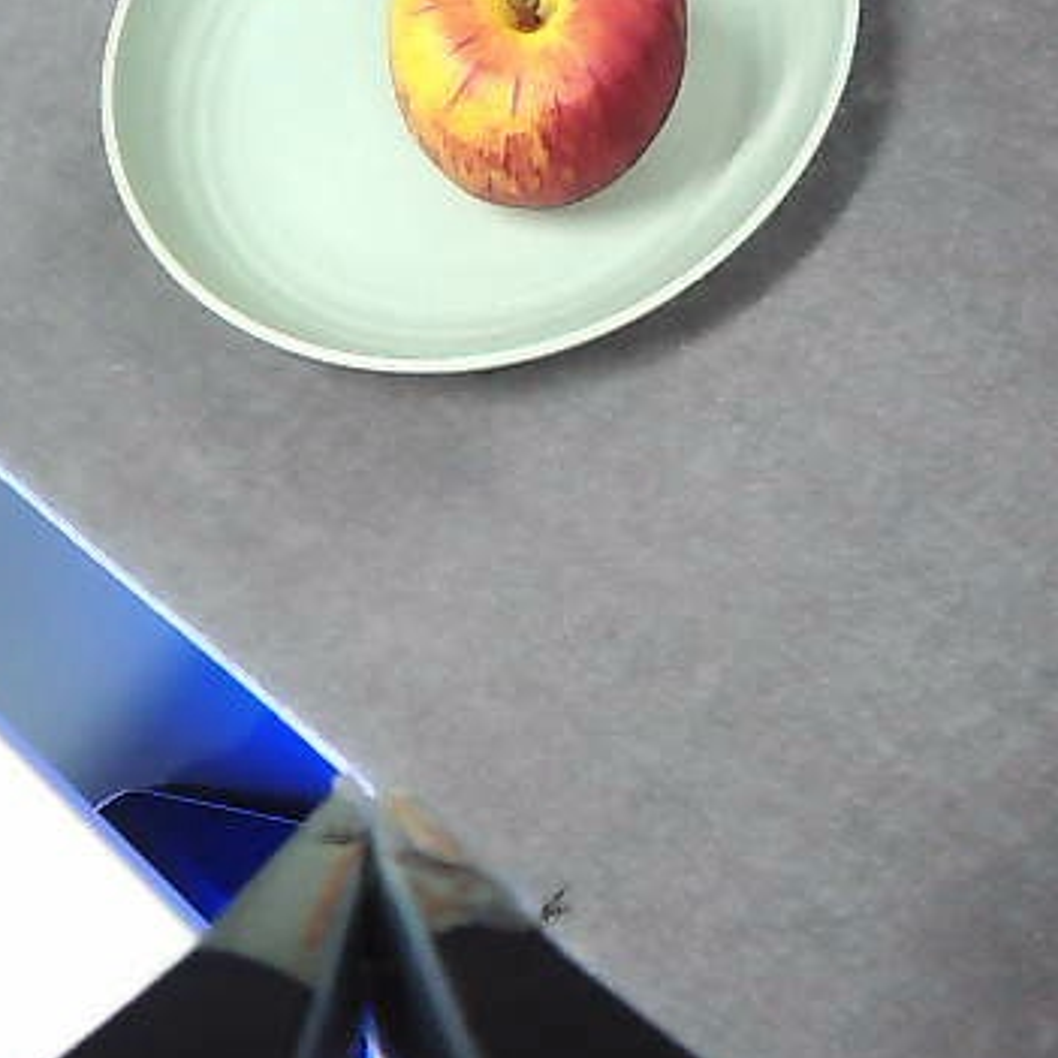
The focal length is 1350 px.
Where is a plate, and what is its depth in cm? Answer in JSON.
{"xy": [290, 179], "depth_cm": 38.7}
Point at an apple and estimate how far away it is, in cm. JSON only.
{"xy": [535, 40], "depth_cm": 30.6}
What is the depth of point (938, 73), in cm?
35.1
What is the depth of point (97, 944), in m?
0.33
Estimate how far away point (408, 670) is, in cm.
33.4
